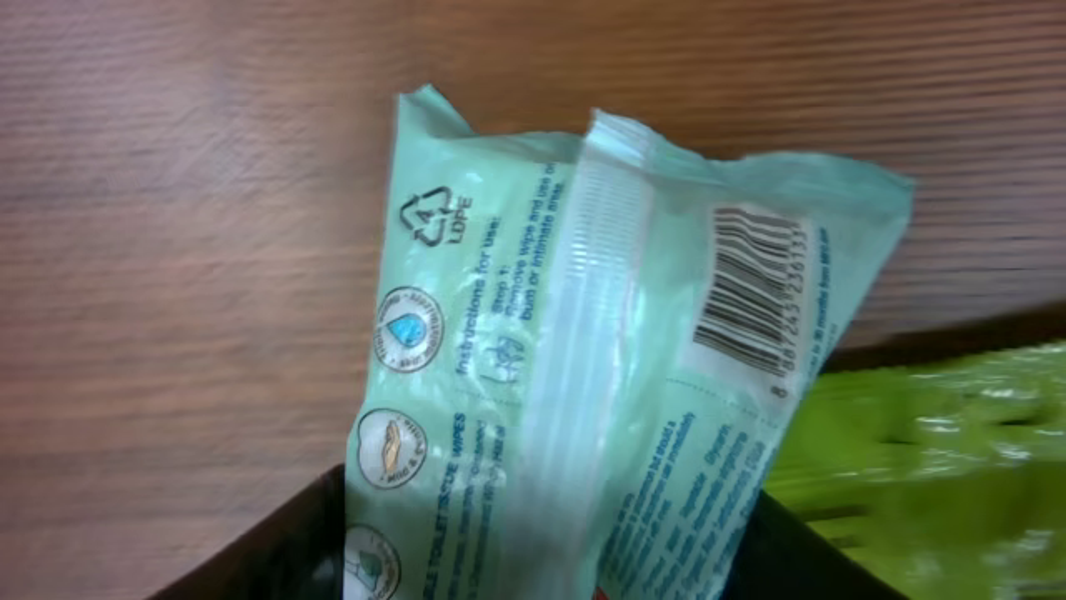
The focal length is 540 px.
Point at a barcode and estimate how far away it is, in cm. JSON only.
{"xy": [750, 317], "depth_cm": 7.2}
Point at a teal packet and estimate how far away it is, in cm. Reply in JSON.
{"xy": [627, 280], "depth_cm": 7.3}
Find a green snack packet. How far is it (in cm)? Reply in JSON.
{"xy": [920, 474], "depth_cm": 10.1}
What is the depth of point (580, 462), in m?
0.075
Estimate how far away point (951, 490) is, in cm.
10.0
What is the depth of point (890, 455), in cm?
10.1
